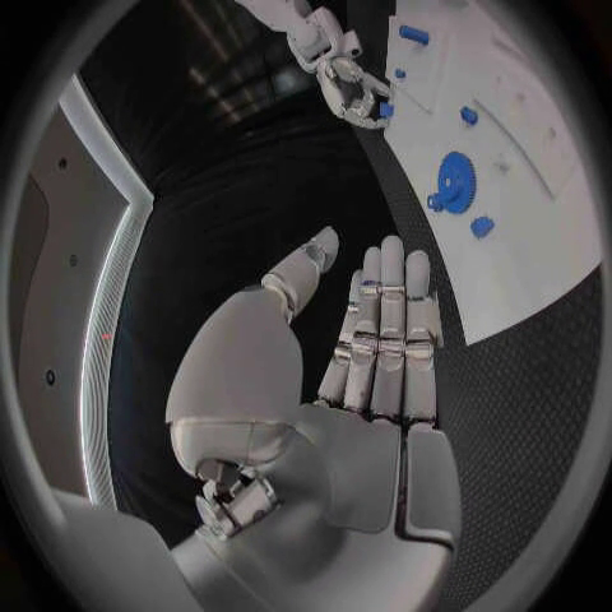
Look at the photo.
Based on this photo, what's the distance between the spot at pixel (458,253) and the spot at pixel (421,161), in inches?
5.4 in.
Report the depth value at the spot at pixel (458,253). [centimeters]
17.5 cm.
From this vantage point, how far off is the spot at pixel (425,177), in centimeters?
21.3 cm.
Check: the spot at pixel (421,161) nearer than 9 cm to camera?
No.
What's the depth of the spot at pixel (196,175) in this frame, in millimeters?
1167 mm.
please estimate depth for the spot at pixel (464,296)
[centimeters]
17.3 cm.
